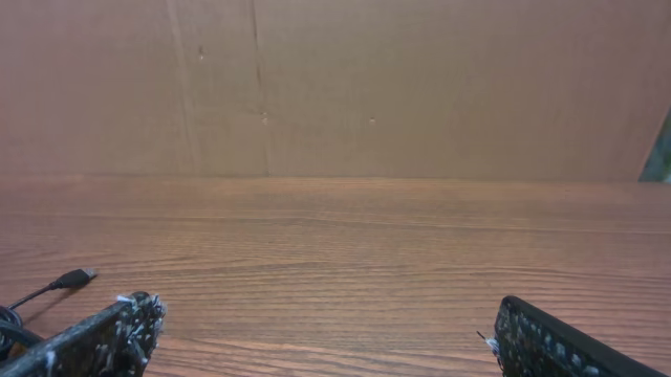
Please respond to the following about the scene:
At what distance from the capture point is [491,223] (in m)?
0.48

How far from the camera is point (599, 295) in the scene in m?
0.35

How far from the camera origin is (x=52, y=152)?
2.208 feet

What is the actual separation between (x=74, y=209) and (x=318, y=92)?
0.44 meters

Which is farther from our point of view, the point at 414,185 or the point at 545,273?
the point at 414,185

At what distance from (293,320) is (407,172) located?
0.38 m

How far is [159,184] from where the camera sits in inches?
24.67

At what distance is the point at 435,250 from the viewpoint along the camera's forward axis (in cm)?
42.5

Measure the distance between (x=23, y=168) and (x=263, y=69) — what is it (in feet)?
1.83

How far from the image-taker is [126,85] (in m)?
0.60

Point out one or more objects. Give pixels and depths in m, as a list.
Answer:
- brown cardboard wall [336,85]: 0.572 m

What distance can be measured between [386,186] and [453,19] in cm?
28.2

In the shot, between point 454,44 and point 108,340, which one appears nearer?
point 108,340

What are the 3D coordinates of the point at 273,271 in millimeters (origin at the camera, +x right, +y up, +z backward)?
(-69, -99, -396)

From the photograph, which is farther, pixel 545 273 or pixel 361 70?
pixel 361 70

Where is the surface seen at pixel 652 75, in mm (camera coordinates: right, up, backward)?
(494, 171, -521)

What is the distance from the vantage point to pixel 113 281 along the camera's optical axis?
0.39m

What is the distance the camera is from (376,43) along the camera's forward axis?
0.54 meters
